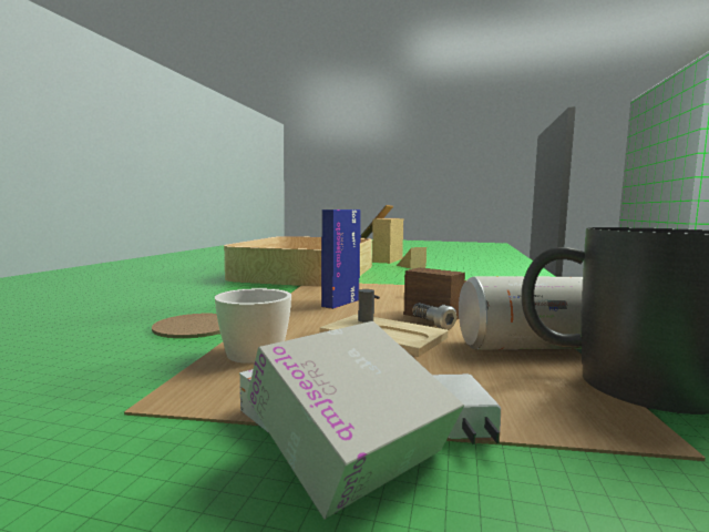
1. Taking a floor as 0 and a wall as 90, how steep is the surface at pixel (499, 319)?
86 deg
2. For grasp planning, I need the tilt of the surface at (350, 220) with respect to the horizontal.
90 deg
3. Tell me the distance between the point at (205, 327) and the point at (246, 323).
12.7 cm
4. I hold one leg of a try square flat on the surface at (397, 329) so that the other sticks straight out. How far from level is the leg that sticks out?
83 deg
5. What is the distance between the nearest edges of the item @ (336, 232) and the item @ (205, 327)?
11.3 cm
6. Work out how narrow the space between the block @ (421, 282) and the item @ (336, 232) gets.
8.5 cm
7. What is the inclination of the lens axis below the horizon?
8 deg
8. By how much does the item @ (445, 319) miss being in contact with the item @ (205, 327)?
19.6 cm
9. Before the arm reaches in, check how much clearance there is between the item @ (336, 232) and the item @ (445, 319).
10.6 cm
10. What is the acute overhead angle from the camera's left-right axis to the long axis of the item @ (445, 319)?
56 deg
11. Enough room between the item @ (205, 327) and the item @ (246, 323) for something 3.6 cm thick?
yes
